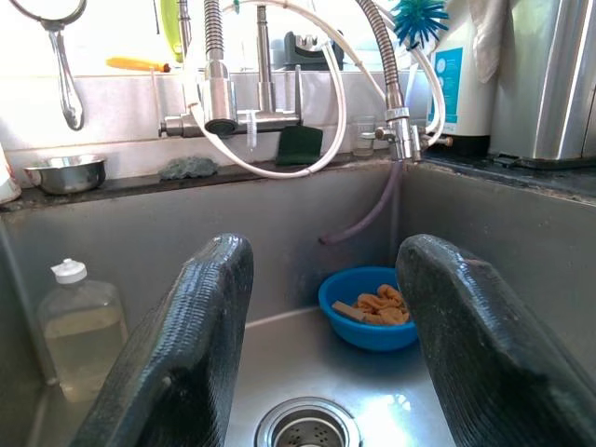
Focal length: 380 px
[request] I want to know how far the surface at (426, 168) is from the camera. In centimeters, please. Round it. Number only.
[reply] 52
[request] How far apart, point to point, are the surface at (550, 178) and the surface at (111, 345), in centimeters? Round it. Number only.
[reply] 52
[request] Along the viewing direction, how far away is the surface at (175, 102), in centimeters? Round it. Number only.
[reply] 48
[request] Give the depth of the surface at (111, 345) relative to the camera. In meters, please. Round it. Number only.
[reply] 0.42
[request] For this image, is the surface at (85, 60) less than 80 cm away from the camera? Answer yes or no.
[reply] yes
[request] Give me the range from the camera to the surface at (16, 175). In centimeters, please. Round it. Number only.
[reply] 42
